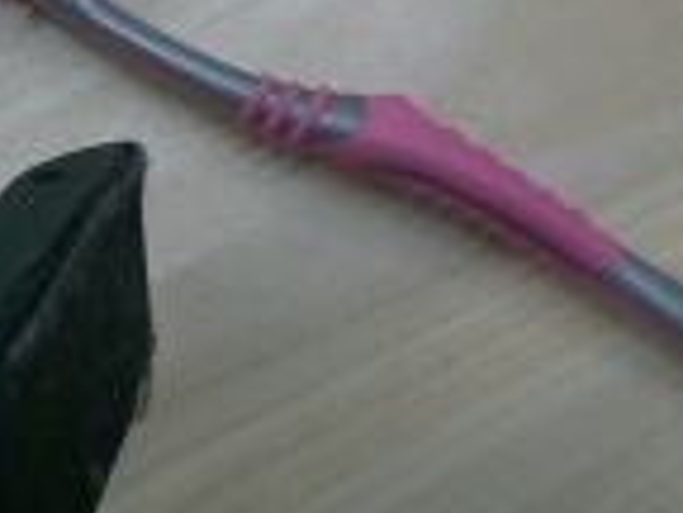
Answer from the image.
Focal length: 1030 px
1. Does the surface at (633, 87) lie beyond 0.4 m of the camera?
no
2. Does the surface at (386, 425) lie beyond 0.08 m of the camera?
yes
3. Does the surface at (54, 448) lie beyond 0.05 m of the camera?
yes
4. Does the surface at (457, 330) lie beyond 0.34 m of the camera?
no
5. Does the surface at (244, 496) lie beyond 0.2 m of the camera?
no
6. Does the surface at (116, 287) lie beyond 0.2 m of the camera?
no
